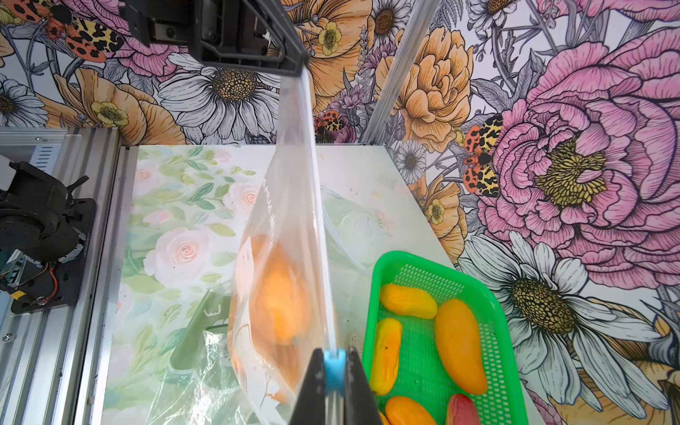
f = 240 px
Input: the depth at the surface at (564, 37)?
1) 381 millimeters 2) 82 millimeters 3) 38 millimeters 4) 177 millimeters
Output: 1
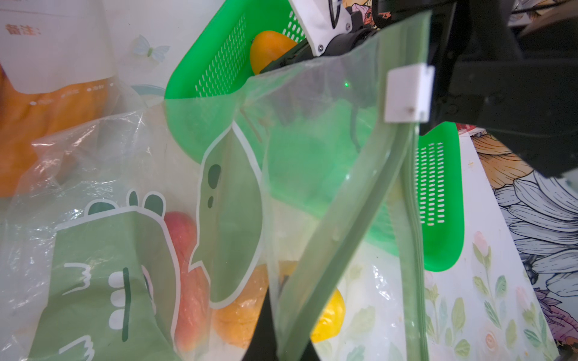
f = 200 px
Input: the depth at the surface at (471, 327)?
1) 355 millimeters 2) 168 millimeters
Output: 1
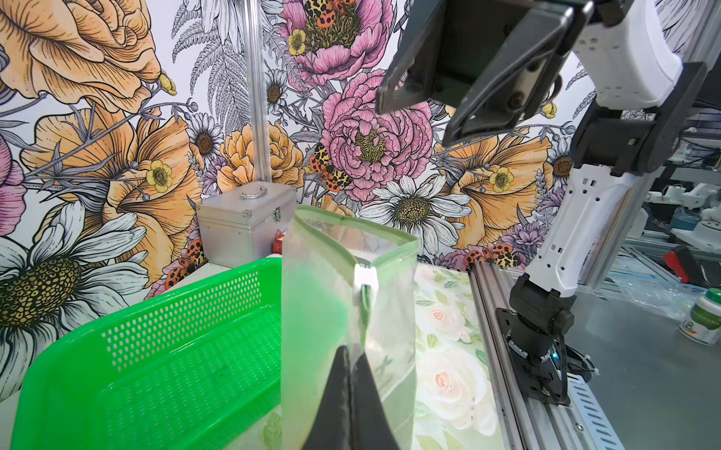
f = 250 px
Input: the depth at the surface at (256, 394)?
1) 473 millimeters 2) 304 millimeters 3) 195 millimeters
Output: 2
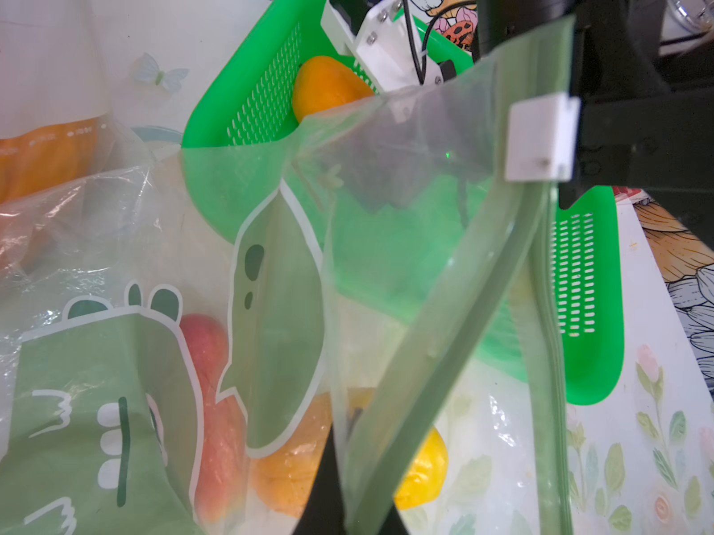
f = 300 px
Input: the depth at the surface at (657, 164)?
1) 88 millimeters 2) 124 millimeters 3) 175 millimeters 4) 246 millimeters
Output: 2
